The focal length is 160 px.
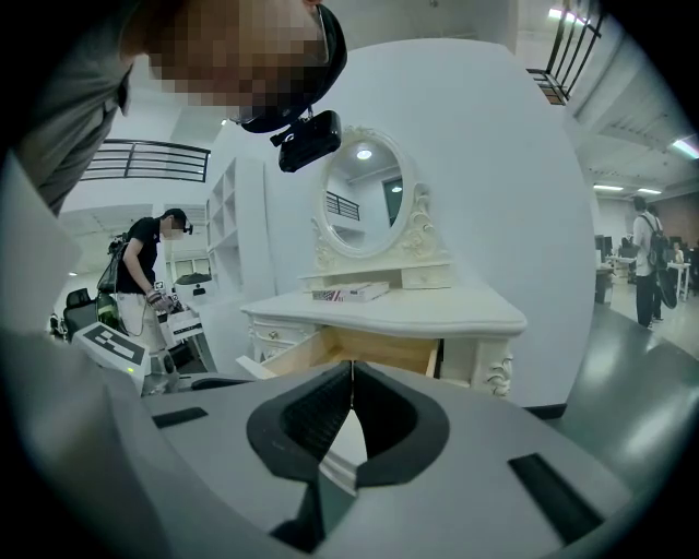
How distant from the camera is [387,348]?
16.40 inches

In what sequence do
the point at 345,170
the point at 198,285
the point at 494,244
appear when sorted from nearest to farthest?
the point at 494,244, the point at 345,170, the point at 198,285

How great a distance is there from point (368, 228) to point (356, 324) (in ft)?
1.910

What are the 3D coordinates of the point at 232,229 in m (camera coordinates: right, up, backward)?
(-0.977, 0.420, -1.147)

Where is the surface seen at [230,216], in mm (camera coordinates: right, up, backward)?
(-1021, 546, -1165)

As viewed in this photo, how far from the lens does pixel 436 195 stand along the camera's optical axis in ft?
1.973

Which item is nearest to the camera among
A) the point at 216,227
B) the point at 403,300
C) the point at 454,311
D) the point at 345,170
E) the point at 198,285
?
the point at 454,311

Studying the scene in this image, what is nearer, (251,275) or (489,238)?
(489,238)

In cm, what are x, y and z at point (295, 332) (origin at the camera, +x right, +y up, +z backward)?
(-19.0, -17.5, -52.9)

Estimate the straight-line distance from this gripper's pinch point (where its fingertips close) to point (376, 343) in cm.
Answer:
35.6

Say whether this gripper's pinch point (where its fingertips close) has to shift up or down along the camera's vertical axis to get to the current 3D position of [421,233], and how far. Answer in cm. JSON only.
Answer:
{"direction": "up", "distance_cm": 24.8}

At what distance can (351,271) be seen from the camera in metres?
0.711

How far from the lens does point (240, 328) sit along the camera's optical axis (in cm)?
101.3

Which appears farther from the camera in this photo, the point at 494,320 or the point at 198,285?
the point at 198,285

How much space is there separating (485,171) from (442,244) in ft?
1.170

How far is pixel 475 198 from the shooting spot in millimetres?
521

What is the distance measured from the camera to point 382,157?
69.5 centimetres

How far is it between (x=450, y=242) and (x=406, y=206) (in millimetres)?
234

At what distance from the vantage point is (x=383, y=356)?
421mm

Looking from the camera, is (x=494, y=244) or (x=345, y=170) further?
(x=345, y=170)

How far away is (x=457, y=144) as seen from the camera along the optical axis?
50.8cm

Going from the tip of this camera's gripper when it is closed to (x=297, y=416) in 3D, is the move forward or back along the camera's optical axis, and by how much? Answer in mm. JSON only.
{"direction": "back", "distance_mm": 54}

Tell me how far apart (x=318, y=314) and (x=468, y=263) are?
0.592 metres

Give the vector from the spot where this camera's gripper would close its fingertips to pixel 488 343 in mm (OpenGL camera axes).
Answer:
(254, -59, -129)

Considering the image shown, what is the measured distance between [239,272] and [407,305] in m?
1.826

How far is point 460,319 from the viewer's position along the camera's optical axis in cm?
25.5

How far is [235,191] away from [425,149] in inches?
49.70
